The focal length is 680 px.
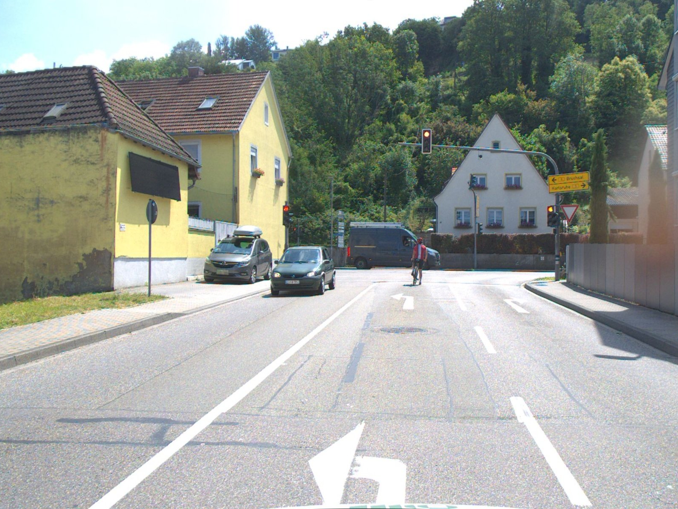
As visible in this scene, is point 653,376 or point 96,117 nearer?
point 653,376

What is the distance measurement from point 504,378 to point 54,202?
666 inches

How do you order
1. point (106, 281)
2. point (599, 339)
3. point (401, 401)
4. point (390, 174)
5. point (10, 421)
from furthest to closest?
1. point (390, 174)
2. point (106, 281)
3. point (599, 339)
4. point (401, 401)
5. point (10, 421)

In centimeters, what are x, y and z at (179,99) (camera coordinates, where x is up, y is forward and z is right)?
(732, 3434, -795)

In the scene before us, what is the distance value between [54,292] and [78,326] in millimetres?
9896

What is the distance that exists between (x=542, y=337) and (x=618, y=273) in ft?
27.1

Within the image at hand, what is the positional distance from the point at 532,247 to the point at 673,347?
39.5 m

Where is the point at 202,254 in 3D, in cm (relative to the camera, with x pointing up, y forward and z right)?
(0, 2685, -529)

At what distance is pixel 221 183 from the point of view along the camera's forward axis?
1230 inches

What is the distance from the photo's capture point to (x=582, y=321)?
14.4 metres

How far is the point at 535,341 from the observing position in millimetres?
11146

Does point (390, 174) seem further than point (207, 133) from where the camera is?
Yes

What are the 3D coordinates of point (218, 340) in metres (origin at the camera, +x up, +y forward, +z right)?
(-1.32, 11.05, -1.92)

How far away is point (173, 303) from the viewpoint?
56.4ft

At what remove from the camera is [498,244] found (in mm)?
49496

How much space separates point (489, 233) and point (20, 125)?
34.8m

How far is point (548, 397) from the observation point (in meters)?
7.17

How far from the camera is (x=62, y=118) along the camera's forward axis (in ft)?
70.8

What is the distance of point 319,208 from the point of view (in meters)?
57.7

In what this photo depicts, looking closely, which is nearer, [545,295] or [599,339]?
[599,339]

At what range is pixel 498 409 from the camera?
260 inches

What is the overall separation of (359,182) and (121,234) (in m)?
54.6

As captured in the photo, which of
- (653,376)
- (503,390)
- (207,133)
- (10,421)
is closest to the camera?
(10,421)
